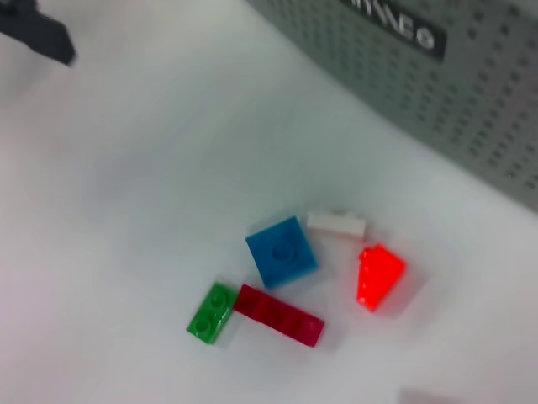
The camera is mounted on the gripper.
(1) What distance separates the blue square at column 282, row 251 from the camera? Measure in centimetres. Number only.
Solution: 28.3
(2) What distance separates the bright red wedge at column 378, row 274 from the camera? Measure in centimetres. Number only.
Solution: 26.9
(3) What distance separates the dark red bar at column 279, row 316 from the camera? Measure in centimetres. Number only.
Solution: 27.6
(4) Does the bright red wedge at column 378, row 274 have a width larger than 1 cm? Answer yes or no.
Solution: Yes.
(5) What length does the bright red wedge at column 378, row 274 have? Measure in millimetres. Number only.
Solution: 30
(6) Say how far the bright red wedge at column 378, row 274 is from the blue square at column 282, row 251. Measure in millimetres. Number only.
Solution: 54
